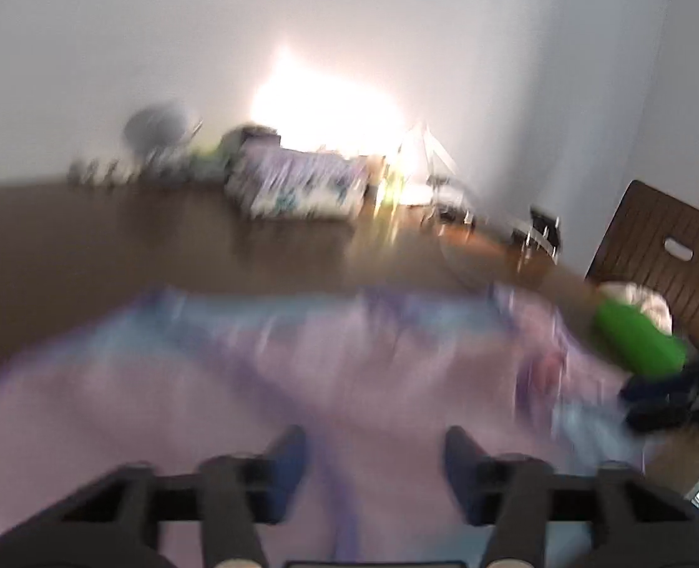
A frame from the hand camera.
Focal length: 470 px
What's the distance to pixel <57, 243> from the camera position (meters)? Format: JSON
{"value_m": 0.440}
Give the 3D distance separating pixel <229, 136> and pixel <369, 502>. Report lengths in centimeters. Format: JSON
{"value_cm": 70.7}
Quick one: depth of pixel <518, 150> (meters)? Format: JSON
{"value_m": 1.074}
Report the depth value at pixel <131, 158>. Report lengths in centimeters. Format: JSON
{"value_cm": 71.2}
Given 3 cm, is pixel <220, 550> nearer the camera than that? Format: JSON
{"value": false}
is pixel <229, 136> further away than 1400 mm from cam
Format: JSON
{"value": false}
